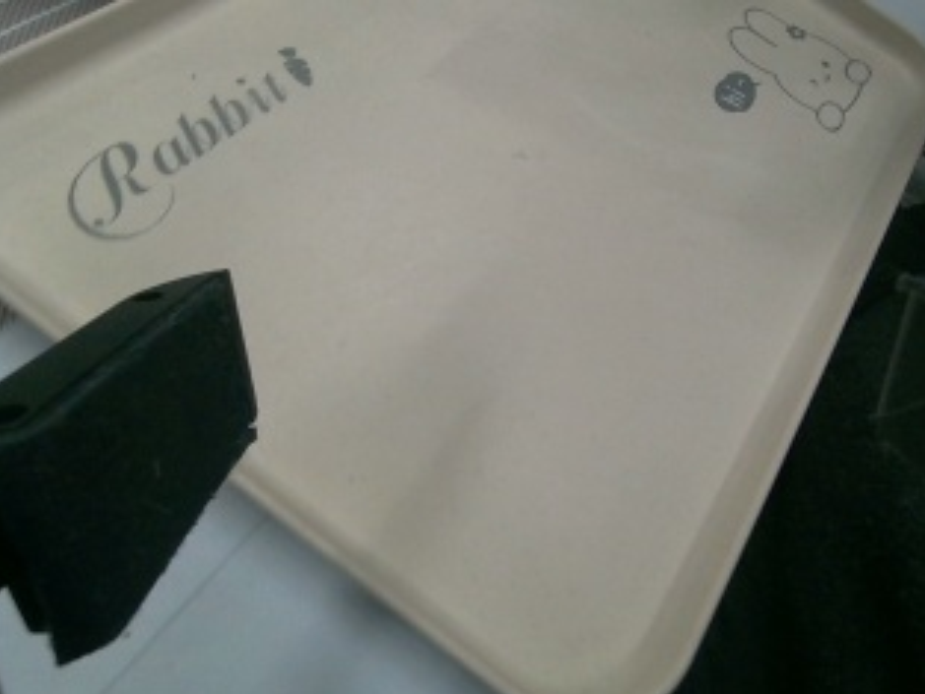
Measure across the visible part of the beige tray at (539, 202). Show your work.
Real size ≈ 27.7 cm
Edges: (17, 54), (805, 404)
Size in pixels = √((805 - 17)² + (404 - 54)²) = 862 px
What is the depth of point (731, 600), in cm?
25.3
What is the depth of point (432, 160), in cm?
23.2
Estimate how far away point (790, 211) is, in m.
0.269
